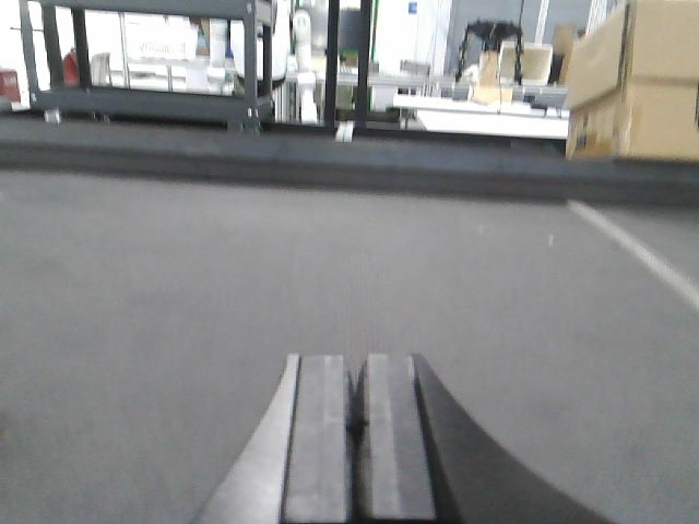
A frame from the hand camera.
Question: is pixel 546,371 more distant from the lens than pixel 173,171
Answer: No

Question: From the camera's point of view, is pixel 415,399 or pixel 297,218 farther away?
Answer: Pixel 297,218

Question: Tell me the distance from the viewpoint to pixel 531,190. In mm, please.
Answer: 926 mm

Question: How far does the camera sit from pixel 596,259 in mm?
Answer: 691 mm

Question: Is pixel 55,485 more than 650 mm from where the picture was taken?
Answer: No

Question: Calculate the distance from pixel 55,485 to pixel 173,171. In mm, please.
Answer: 704 mm

